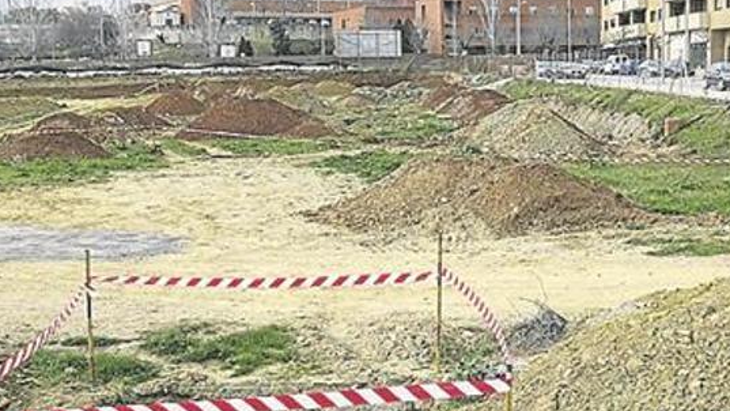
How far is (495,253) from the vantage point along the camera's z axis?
60.4ft

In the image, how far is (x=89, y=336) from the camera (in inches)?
448

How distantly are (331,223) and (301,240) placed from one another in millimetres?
1653

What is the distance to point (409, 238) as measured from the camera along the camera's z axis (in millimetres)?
19980

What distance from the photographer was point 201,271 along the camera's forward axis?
57.9 feet

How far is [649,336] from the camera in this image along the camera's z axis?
8.92m

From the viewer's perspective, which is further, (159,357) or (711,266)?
(711,266)

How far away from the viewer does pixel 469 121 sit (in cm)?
4490

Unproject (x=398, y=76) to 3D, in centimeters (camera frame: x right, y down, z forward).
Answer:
(247, -938, 7970)

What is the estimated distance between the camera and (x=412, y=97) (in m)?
65.2

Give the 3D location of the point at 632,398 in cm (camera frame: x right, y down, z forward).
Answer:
(202, 146, 819)

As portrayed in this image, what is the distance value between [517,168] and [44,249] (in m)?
9.39

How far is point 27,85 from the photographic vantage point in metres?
69.9

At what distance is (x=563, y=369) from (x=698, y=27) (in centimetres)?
7165

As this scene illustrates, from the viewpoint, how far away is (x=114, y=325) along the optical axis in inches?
540

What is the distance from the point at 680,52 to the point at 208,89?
112 feet

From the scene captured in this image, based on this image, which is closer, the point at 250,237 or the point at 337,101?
the point at 250,237

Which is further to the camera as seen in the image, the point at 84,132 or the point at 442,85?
the point at 442,85

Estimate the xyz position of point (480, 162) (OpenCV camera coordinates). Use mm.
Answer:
(2509, -927, 23680)

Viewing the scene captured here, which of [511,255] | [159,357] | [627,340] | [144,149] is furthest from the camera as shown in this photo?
[144,149]

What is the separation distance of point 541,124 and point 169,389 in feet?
80.9

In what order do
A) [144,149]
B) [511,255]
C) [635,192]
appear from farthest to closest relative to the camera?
[144,149], [635,192], [511,255]

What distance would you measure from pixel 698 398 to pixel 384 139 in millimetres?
32023
